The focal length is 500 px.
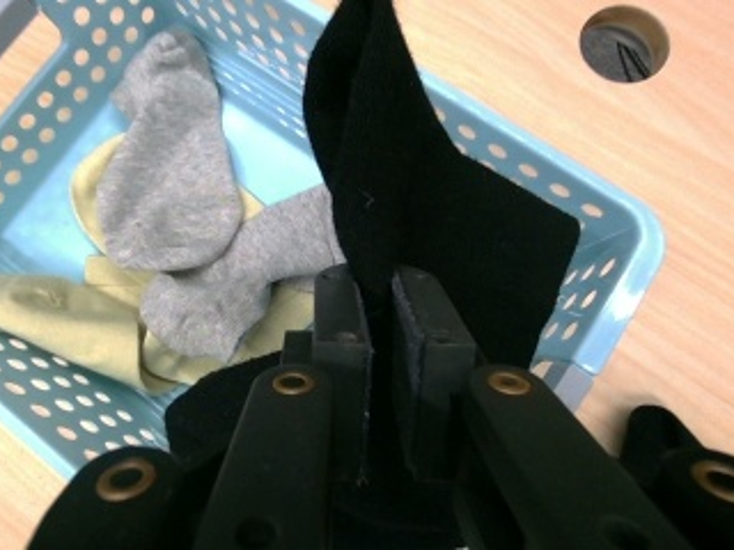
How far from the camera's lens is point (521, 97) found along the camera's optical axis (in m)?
0.291

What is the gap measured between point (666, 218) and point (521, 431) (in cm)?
26.5

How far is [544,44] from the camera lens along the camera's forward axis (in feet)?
0.974

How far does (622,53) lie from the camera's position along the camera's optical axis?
0.995ft

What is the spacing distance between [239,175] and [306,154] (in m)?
0.040

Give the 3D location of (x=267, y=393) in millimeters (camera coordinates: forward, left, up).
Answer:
(69, 14, -17)

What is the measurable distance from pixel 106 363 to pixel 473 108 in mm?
197

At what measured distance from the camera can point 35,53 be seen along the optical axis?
0.292m

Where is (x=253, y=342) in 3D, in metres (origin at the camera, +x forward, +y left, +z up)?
(0.257, 0.060, -0.035)

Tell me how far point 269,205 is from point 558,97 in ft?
0.574

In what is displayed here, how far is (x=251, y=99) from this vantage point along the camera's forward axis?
286 mm

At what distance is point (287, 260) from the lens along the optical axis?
248 millimetres

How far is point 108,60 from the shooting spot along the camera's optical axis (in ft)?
0.877

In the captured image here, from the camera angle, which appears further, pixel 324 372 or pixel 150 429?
pixel 150 429

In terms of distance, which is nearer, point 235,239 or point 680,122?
point 235,239

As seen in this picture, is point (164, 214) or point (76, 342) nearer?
point (76, 342)

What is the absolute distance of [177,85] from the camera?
265mm

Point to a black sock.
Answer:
[416,195]
